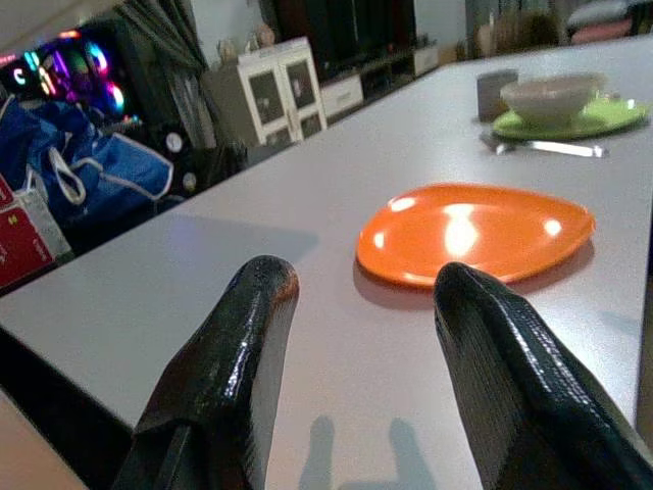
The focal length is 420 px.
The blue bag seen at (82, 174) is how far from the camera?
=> 74.0 cm
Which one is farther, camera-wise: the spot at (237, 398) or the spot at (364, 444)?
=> The spot at (364, 444)
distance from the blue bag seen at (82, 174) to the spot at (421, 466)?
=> 75.5 cm
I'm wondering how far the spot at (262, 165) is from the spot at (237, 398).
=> 85.8 cm
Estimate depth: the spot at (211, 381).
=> 6.1 cm
